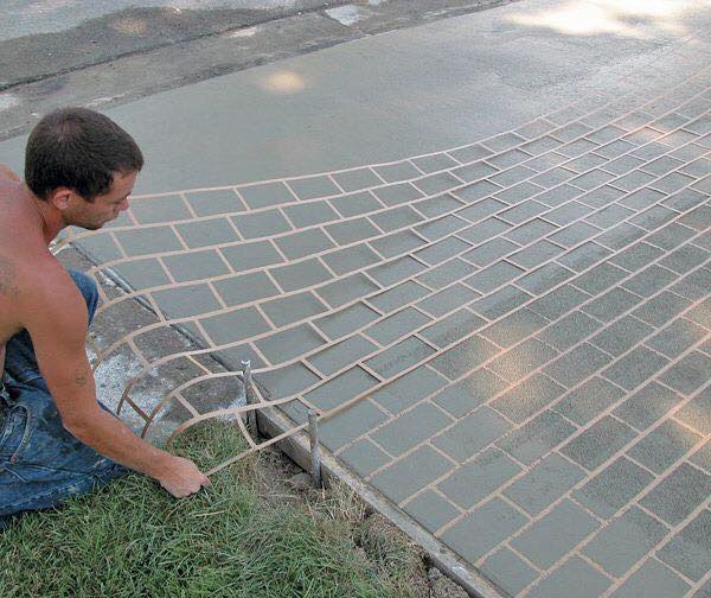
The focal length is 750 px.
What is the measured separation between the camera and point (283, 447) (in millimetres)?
2621

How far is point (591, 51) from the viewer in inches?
239

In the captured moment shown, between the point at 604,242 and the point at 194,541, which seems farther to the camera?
the point at 604,242

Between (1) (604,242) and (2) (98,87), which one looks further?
(2) (98,87)

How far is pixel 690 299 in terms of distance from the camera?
335cm

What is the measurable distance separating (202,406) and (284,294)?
2.41ft

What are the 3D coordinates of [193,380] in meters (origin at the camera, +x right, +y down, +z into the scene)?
(-0.58, 0.29, 2.69)

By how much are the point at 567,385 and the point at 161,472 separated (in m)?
1.54

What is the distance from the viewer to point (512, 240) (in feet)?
12.2

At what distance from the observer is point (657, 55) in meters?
6.00

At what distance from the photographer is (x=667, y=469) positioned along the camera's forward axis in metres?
2.54

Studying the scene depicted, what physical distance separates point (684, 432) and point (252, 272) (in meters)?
1.89

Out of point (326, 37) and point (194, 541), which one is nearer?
point (194, 541)

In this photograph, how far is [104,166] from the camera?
6.24 feet

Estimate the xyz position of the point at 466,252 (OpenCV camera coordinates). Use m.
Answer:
(0.54, -0.23, 3.61)

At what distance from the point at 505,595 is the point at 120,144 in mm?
1634

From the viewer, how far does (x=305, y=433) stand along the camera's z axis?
261cm

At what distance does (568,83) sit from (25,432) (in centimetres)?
457

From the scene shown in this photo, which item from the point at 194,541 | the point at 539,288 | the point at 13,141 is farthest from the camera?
the point at 13,141

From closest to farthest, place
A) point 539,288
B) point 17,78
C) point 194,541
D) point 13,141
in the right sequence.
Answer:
point 194,541 → point 539,288 → point 13,141 → point 17,78

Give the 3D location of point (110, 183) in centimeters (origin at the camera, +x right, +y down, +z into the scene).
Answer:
(-63, -30, 193)

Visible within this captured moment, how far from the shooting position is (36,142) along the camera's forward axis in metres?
1.89

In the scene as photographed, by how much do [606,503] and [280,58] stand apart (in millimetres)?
4401
